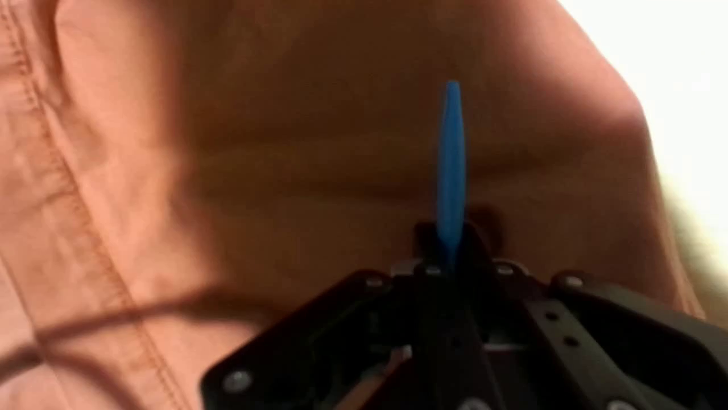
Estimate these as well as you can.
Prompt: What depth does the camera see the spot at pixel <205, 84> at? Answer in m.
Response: Estimated at 0.177 metres.

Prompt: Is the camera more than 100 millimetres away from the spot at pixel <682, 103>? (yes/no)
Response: yes

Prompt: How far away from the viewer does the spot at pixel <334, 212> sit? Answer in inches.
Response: Approximately 7.0 inches.

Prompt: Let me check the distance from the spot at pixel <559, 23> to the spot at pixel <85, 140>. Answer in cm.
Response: approx 21.6 centimetres

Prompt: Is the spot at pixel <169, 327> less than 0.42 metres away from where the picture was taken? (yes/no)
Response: yes

